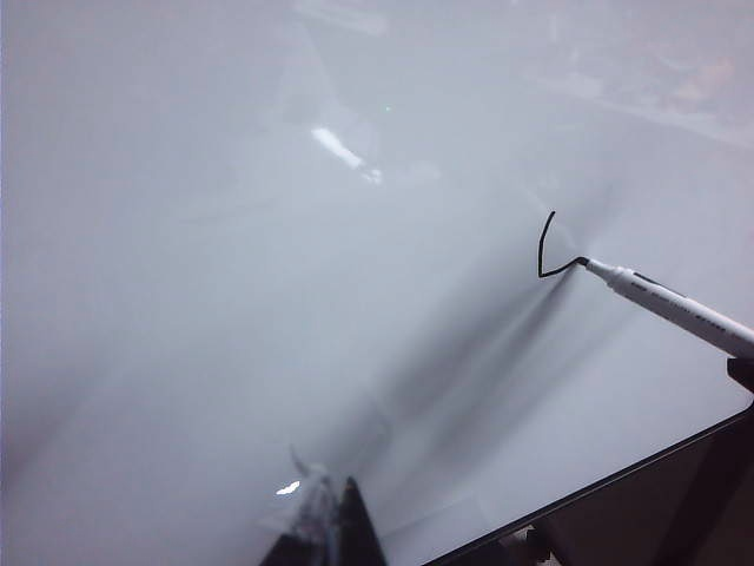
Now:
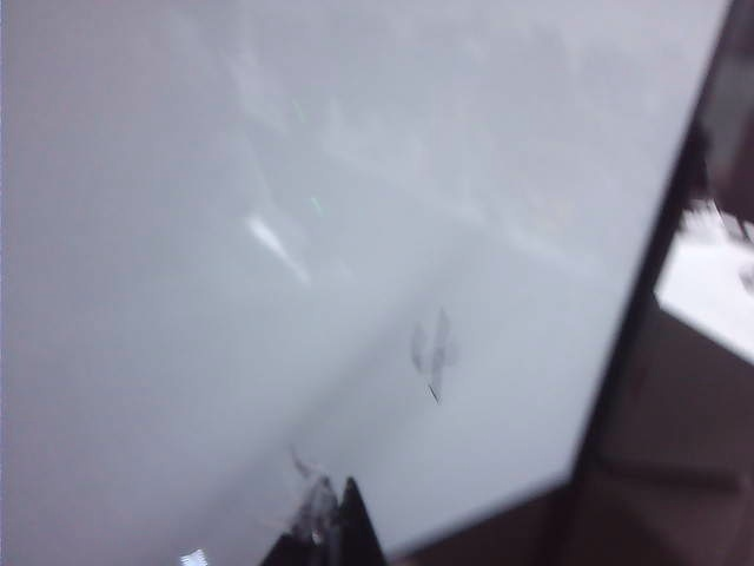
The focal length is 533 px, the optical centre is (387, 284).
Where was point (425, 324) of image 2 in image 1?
[559, 196]
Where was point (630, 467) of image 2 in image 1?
out of view
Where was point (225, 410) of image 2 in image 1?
[220, 362]
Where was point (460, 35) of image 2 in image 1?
out of view
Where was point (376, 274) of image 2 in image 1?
[466, 95]
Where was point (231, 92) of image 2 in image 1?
out of view
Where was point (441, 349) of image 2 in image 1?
[584, 239]
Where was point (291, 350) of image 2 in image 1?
[320, 253]
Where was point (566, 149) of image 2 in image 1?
out of view
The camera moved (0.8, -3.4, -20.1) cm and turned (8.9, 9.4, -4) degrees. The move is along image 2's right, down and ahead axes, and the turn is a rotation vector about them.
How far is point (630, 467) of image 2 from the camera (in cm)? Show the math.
Match in image 1: out of view, so can't triangulate
Estimated depth ≈ 176.4 cm
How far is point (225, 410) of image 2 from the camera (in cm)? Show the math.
Match in image 1: (220, 362)
Lens distortion: small
Without the rotation = (220, 362) rotated by (-8.9, -9.4, 4) degrees = (101, 442)
Parallax in x = 101 - 225 = -124 px
Pixels from centre = 101 - 387 = -286 px
Depth = (focal length × move right - pixels from centre × move ahead) / parallax = (533 × 0.8 - (-286) × (-20.1)) / (-124) = (426.4 - 5748.6) / (-124) = -5322.2 / (-124) = 42.9 cm
